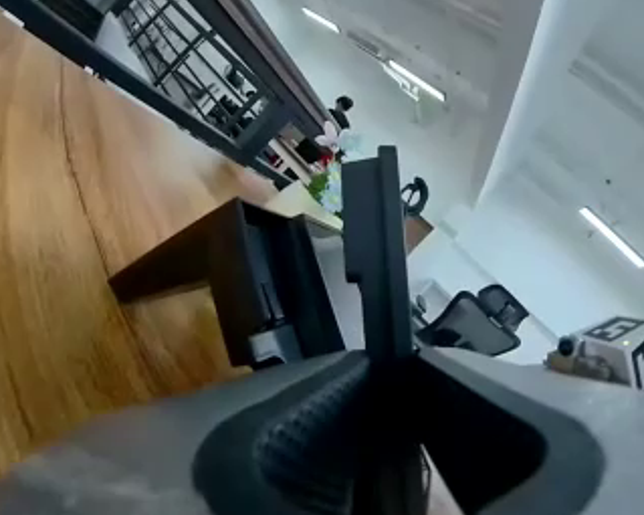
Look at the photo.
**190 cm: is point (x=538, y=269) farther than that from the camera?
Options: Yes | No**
Yes

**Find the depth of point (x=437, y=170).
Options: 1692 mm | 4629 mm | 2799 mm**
4629 mm

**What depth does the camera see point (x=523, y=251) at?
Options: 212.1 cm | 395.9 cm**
395.9 cm

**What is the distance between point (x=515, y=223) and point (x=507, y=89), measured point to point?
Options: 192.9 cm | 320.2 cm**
320.2 cm

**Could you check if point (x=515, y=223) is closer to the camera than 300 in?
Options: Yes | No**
Yes

